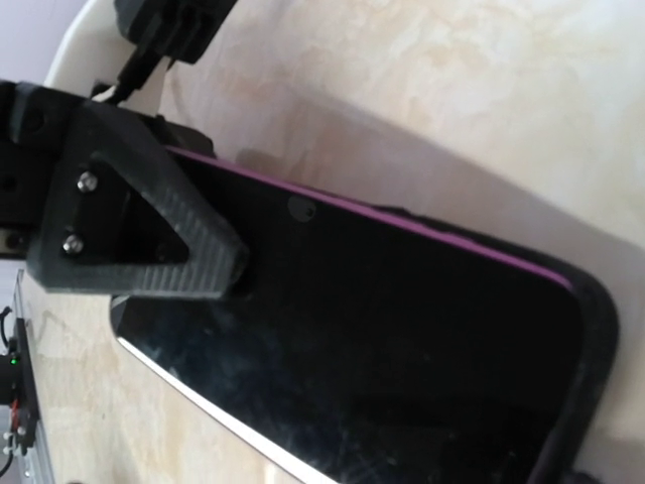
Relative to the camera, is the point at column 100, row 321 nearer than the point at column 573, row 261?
No.
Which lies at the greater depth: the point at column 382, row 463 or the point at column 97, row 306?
The point at column 97, row 306.
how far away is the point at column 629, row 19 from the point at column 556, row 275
Around 0.061m.
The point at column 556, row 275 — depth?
Around 0.094m.
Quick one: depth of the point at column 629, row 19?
Around 0.099m.
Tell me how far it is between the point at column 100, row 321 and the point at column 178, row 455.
Around 0.159m.
